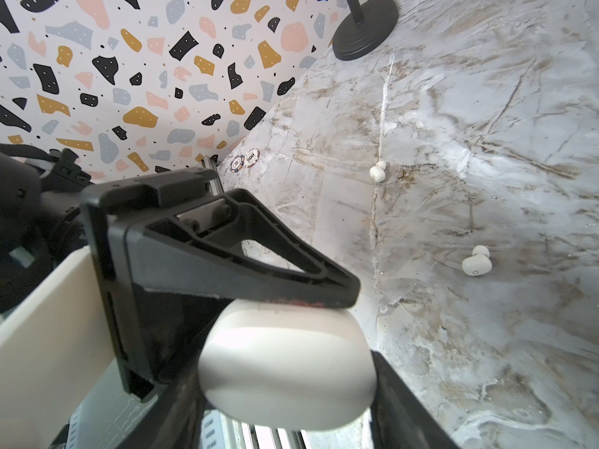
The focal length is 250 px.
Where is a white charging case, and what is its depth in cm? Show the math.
Pixel: (287, 366)
Edges: (199, 359), (376, 375)
Span in the image = √((376 - 199)² + (375 - 359)²) = 178 px
Actual span ≈ 5.8 cm
Distance from the camera = focal length · actual span / span in the image = 250 · 5.8 / 178 = 8.1 cm
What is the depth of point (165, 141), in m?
0.567
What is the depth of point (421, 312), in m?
0.241
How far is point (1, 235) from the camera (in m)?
0.114
